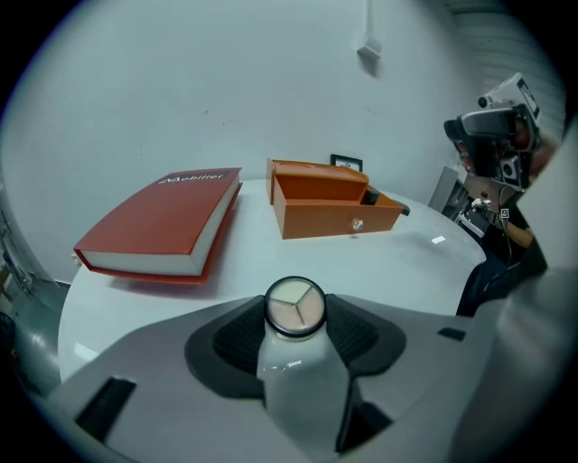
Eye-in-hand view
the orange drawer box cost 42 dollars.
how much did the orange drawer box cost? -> it cost 42 dollars.
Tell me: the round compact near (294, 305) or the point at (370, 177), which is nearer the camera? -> The round compact near (294, 305) is closer to the camera.
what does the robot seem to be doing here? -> putting a small round item into an open drawer
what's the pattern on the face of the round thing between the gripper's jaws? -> it's split into three wedge-shaped sections by lines meeting in the middle.
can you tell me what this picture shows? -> a wrist-camera view of a gripper over a white table with a thick red book, an orange box with its drawer open, and a round black-rimmed item in front.
